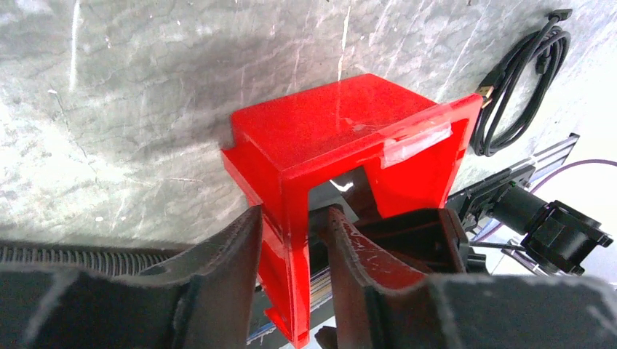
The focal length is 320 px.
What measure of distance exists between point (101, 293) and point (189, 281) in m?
0.026

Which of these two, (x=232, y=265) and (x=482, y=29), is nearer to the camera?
(x=232, y=265)

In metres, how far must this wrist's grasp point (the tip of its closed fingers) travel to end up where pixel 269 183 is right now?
0.019

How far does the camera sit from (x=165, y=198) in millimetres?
178

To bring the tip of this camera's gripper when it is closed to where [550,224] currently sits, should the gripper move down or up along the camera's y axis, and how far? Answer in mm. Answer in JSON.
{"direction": "down", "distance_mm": 49}

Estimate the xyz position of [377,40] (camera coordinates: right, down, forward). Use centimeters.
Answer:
(4.6, -8.9, 20.5)

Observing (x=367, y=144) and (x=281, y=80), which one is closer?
(x=367, y=144)

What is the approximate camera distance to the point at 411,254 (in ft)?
0.584

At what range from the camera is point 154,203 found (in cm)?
17.6

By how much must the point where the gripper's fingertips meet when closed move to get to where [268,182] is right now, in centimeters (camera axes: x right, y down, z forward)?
(-1.3, -1.5, 0.3)

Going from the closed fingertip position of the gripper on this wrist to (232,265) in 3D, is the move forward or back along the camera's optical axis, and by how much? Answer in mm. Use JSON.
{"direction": "back", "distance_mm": 59}

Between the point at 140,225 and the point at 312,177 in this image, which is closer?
the point at 312,177

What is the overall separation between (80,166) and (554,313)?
173 mm

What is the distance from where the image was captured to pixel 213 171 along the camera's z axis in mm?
187

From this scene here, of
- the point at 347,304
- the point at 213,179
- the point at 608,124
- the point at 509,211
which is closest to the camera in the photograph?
the point at 347,304

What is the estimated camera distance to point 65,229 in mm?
155

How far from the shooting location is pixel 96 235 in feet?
0.544

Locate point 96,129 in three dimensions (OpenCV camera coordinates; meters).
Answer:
(-0.095, -0.021, 0.140)

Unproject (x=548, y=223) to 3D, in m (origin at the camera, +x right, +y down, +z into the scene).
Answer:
(0.335, 0.065, 0.431)

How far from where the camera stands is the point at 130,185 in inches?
6.39

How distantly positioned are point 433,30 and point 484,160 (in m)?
0.251

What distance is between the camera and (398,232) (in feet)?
0.623

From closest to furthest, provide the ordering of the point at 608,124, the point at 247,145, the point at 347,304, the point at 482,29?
the point at 347,304 < the point at 247,145 < the point at 482,29 < the point at 608,124

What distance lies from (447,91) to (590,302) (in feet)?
0.925

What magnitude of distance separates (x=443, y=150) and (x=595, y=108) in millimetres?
637

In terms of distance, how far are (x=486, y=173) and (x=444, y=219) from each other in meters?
0.328

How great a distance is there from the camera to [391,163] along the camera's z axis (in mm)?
146
